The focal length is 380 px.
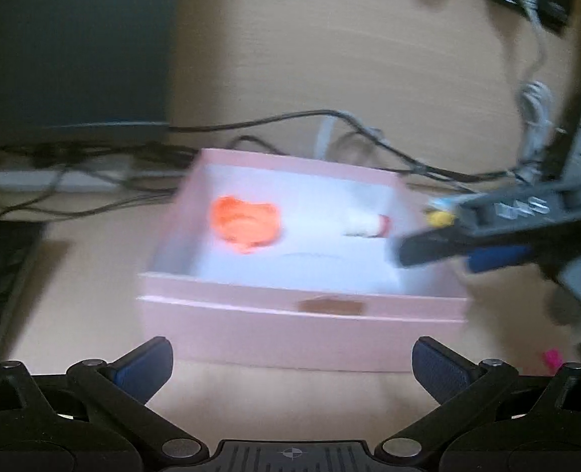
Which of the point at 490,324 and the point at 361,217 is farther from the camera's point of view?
the point at 361,217

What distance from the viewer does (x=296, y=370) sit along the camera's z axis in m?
0.231

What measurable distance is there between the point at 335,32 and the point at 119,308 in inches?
14.63

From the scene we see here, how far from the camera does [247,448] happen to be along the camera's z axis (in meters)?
0.060

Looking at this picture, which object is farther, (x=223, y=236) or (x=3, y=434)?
(x=223, y=236)

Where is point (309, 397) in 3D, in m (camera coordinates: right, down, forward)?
(0.011, 0.098, 0.215)

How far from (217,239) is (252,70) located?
8.34 inches

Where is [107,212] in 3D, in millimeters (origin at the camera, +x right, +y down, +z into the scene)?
(-189, -25, 356)

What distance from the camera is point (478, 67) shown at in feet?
1.412

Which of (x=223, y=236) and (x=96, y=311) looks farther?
(x=223, y=236)

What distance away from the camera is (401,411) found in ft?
0.694

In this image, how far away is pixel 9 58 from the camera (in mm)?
236

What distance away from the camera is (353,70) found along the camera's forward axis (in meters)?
0.423

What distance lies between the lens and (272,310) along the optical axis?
202 millimetres

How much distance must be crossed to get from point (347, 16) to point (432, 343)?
399 millimetres

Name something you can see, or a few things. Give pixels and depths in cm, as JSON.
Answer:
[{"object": "box", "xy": [300, 322], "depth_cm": 20.8}]

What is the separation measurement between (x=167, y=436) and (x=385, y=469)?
0.042m

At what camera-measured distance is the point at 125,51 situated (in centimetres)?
26.2
